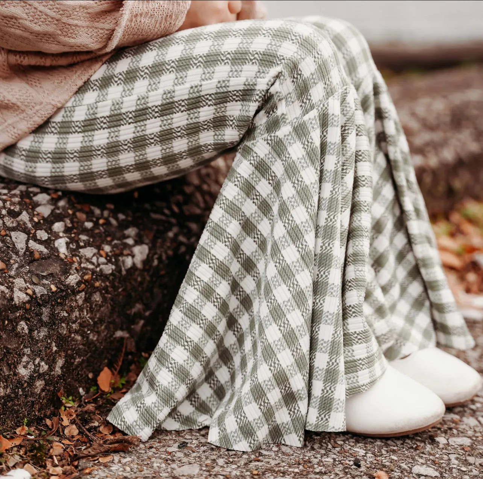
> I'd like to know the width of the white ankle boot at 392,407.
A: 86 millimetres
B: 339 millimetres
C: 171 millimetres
A
